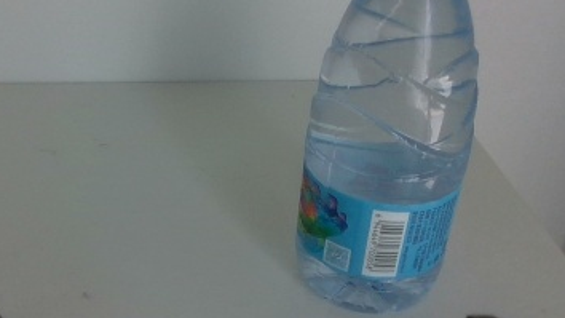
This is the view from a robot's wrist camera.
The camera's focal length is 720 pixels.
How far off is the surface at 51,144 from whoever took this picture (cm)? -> 41.9 cm
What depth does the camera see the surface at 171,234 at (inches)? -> 14.1 in
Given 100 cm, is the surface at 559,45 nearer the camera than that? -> yes
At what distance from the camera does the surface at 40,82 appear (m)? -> 0.488 m
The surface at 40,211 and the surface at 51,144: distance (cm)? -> 6.9 cm
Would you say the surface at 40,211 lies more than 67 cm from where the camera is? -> no
